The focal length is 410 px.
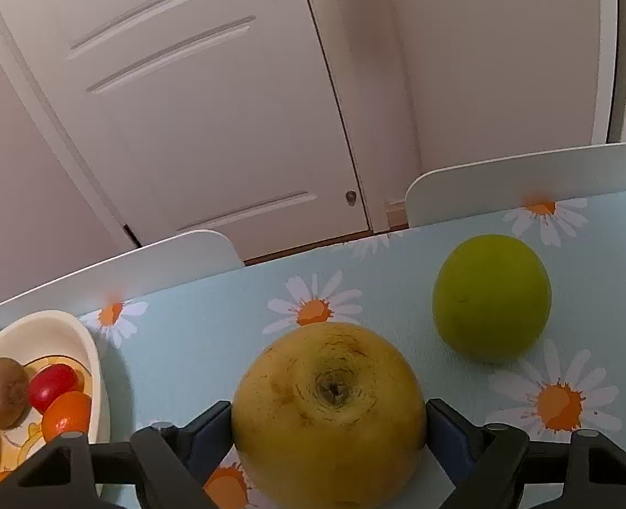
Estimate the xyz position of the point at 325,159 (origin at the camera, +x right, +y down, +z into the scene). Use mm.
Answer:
(34, -276, 1185)

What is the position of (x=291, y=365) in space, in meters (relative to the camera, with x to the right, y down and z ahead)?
(-0.007, 0.033, 0.122)

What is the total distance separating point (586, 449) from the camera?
72mm

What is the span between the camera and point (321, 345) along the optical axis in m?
0.125

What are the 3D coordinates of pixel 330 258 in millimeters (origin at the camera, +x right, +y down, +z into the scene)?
(10, 2, 238)

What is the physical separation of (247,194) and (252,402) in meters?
1.166

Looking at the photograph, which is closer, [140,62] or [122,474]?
[122,474]

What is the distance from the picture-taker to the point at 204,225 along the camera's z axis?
1317 millimetres

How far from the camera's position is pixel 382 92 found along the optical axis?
104.7 centimetres

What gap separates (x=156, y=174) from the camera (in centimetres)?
116.8

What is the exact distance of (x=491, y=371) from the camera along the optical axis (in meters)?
0.166

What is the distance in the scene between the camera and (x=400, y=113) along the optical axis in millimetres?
1091

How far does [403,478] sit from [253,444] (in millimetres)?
49

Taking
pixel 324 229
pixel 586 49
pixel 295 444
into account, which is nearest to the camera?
pixel 295 444

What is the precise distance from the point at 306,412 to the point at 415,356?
87mm

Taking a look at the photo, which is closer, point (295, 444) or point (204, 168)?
point (295, 444)

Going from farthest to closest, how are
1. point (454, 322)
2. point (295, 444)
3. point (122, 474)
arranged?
1. point (454, 322)
2. point (295, 444)
3. point (122, 474)

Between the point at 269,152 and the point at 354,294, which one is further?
the point at 269,152

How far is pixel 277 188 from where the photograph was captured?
1239 millimetres

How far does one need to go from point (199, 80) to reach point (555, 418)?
3.515 feet

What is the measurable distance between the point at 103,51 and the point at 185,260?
3.170 ft

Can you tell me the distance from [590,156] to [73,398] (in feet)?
1.051

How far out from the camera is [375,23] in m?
0.909
